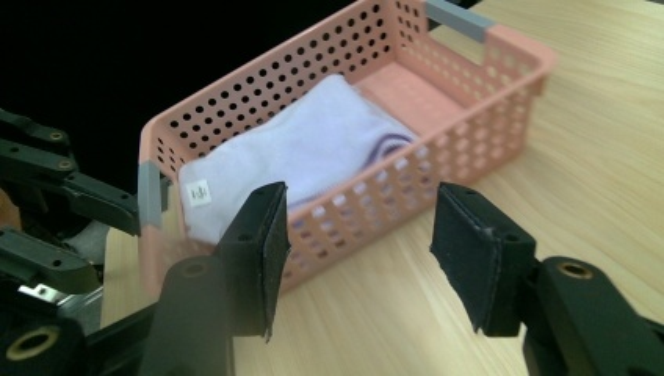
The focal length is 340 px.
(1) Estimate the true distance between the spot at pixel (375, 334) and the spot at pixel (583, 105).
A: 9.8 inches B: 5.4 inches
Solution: A
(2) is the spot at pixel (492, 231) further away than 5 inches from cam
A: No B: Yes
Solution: A
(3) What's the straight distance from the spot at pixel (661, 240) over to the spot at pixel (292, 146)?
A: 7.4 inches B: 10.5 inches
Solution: B
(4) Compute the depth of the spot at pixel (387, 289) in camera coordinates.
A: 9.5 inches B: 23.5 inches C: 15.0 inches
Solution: A
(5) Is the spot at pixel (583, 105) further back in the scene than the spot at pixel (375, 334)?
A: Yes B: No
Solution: A
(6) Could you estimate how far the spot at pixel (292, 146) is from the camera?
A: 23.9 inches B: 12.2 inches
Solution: B
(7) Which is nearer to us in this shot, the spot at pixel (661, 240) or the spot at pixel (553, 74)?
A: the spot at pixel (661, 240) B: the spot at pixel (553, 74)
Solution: A
